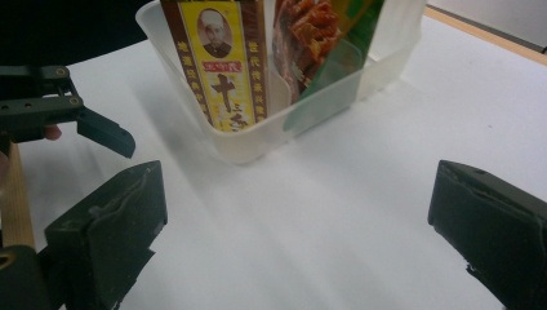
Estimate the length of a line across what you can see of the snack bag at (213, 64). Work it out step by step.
Real span: about 6.0 cm
Opposite edges: (182, 66), (266, 61)
Span in the image = sqrt((266 - 182)^2 + (66 - 61)^2) = 84 px
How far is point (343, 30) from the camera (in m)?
0.192
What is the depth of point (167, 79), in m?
0.323
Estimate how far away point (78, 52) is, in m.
1.017
